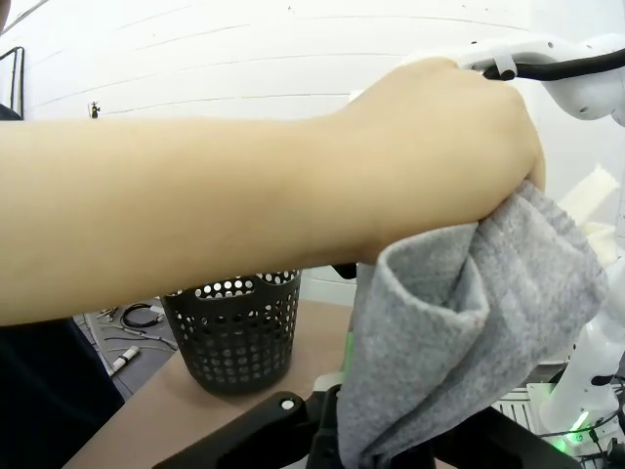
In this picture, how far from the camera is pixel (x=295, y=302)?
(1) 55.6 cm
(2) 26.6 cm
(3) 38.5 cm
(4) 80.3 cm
1

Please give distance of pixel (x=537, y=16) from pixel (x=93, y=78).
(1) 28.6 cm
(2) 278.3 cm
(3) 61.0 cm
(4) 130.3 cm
2

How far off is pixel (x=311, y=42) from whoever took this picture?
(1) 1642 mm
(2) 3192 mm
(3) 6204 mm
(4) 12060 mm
1

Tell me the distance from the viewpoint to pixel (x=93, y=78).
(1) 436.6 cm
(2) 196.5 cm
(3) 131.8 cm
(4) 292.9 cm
2

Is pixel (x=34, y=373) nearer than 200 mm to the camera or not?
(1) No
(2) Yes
1

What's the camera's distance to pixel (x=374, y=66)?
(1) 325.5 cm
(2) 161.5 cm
2

